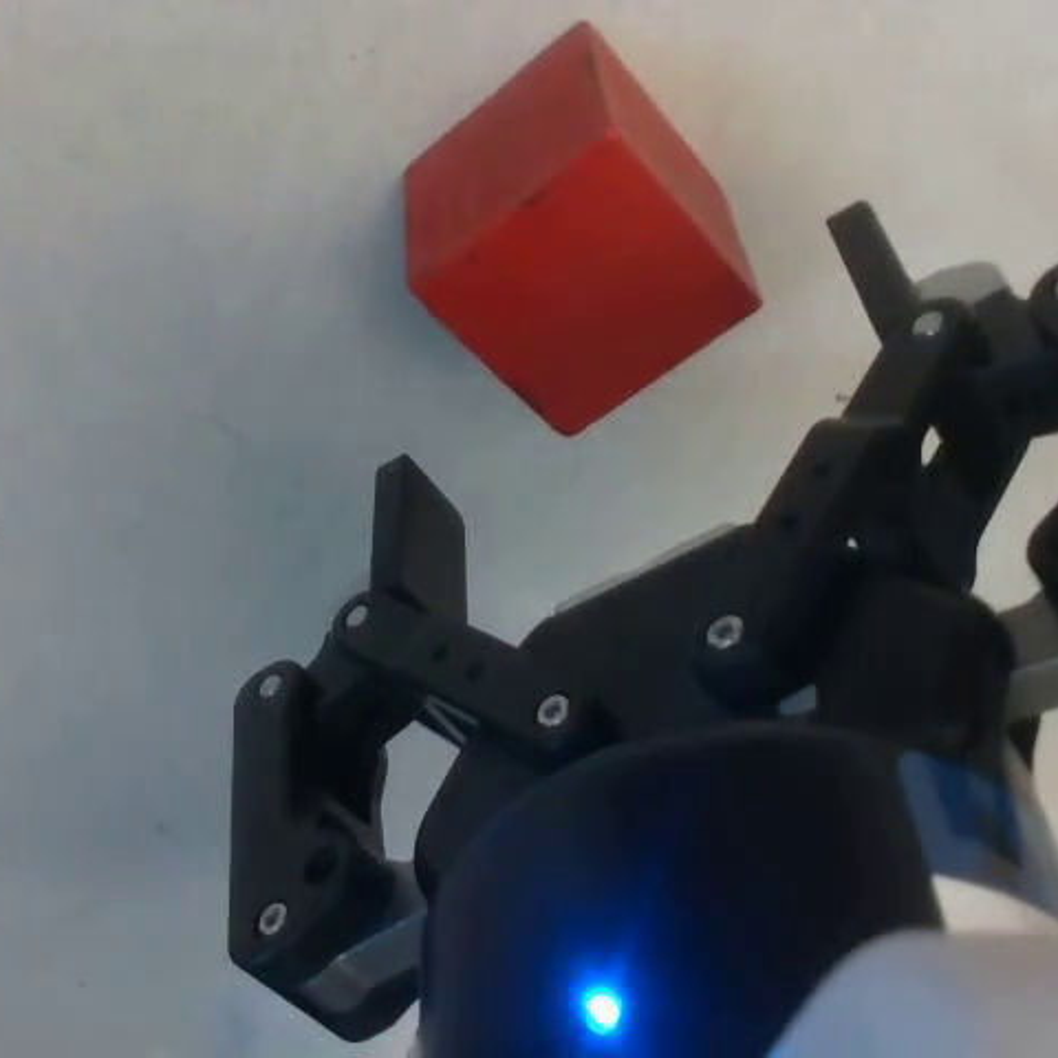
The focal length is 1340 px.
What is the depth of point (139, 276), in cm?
30.3
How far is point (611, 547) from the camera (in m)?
0.361
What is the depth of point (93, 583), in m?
0.364
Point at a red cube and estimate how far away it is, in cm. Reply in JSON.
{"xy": [578, 252], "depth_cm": 24.4}
